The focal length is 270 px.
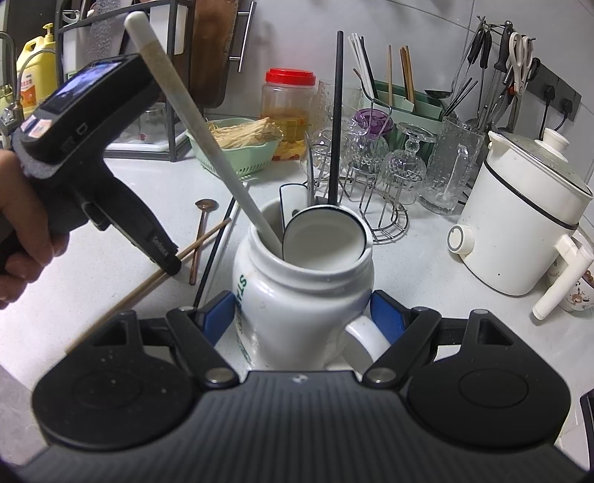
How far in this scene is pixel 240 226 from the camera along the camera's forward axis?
13.34 inches

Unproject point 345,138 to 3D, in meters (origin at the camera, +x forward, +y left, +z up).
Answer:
(0.364, -0.062, 0.126)

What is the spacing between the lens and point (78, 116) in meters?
0.092

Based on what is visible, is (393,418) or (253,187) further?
(253,187)

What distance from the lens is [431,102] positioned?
1.553 feet

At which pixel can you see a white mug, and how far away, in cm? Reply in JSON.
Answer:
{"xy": [297, 297], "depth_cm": 11.2}

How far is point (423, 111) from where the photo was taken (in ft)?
1.502

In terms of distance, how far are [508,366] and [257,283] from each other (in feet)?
0.328

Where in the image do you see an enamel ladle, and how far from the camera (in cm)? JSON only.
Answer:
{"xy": [323, 242], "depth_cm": 13.3}

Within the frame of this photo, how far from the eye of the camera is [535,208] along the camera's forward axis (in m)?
0.225

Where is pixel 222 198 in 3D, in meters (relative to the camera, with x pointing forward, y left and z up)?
(0.381, 0.111, 0.043)

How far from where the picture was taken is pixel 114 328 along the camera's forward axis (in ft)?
0.223

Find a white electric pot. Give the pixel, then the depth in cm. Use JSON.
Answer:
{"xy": [520, 223], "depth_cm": 24.5}

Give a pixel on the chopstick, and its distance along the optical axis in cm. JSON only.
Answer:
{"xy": [208, 236], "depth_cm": 30.9}

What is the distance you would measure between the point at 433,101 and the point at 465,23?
21.1cm

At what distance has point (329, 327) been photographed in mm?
118

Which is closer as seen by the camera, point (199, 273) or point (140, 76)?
point (140, 76)

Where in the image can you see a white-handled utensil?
(193,123)

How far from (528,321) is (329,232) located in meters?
0.345

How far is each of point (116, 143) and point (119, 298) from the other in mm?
389

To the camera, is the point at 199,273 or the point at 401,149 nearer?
the point at 199,273

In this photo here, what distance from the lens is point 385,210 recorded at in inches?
16.14
